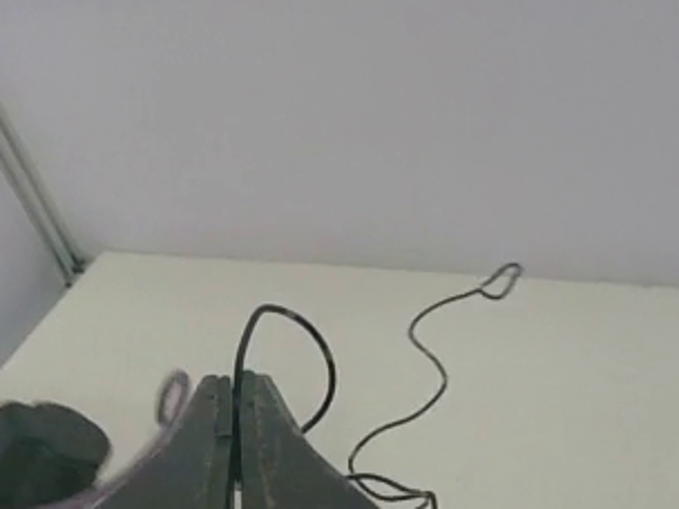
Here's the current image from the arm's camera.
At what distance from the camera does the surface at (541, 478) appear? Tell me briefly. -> About 0.733 m.
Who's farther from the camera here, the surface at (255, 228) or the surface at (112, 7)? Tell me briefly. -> The surface at (255, 228) is further away.
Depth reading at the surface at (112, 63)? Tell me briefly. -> Close to 0.941 m.
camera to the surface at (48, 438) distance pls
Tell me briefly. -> Somewhere near 0.458 m.
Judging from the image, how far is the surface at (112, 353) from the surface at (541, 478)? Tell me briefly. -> About 0.504 m, straight-line.
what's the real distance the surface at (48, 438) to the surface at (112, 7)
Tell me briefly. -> Roughly 0.567 m.
